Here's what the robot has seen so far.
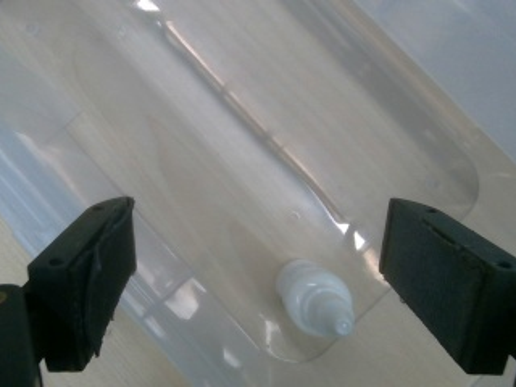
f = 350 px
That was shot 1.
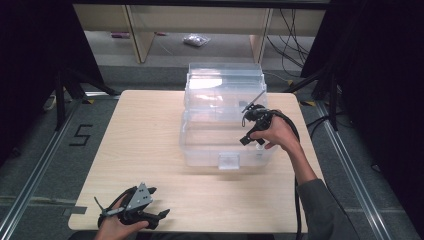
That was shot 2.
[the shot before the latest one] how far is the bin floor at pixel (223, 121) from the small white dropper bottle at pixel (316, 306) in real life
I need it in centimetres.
12.6 centimeters.

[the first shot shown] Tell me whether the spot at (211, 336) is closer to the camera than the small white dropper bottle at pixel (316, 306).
No.

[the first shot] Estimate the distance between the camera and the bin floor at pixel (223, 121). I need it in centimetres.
22.2 centimeters.

